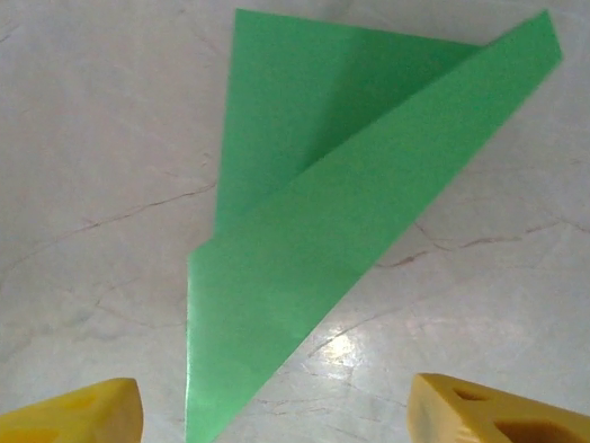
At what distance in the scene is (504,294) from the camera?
14.7 centimetres

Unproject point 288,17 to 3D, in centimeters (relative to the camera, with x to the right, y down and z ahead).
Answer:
(-0.2, -6.3, 13.7)

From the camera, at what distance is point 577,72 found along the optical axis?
124 millimetres

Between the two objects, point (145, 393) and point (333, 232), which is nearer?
point (333, 232)

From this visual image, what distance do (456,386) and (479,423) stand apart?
0.014 m

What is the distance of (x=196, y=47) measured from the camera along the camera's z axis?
0.149m

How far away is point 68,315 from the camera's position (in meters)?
0.203

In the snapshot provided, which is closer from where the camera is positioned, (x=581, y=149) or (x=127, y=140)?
(x=581, y=149)

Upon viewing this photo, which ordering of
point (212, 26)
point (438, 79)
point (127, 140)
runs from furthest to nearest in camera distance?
point (127, 140), point (212, 26), point (438, 79)

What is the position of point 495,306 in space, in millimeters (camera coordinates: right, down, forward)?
(66, 28, 149)

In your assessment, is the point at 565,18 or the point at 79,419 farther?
the point at 565,18

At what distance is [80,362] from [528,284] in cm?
19.9

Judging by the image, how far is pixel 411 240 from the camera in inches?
5.89

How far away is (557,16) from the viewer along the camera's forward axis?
0.122 meters

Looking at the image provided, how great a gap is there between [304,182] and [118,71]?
0.282 feet

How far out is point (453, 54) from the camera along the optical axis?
12.8 cm

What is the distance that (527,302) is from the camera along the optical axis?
14.6 cm

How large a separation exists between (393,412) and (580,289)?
0.079 meters

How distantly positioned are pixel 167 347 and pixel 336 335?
0.077 meters

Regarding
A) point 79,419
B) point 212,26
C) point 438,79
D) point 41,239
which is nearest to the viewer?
point 79,419

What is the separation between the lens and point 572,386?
150mm

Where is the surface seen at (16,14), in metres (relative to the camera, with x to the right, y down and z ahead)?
(-0.106, -0.079, 0.162)

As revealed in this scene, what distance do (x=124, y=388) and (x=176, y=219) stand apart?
9.5cm
